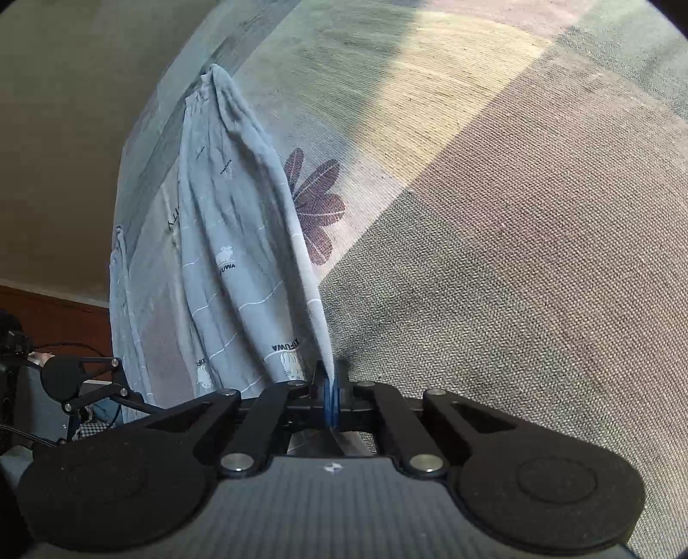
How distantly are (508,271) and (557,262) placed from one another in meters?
0.021

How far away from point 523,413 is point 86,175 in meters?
2.128

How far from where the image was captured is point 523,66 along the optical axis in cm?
11.0

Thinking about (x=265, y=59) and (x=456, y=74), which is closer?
(x=456, y=74)

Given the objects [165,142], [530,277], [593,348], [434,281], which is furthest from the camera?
[165,142]

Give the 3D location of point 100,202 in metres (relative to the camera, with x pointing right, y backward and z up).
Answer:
(-1.472, -1.576, 0.586)

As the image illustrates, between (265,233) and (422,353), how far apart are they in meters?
0.119

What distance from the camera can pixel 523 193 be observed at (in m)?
0.109

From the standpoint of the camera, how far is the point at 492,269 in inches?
4.52

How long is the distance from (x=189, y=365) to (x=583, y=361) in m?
0.273

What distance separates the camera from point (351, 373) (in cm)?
14.7

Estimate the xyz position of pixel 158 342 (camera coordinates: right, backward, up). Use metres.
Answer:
(-0.192, -0.315, -0.052)

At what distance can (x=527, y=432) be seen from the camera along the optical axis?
61mm

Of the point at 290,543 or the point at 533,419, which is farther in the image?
the point at 533,419

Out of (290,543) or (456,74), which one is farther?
(456,74)

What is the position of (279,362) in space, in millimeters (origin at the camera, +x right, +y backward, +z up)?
(-27, -156, -33)

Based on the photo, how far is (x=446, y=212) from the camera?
0.131 meters

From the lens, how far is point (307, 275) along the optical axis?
16.1 cm

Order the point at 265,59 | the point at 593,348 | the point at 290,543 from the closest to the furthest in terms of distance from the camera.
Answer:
the point at 290,543, the point at 593,348, the point at 265,59

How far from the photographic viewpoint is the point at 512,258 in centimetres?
11.0

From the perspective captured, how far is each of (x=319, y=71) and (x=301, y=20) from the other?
0.136 metres

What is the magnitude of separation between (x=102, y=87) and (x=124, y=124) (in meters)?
0.271

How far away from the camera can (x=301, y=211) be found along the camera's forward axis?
0.629 feet
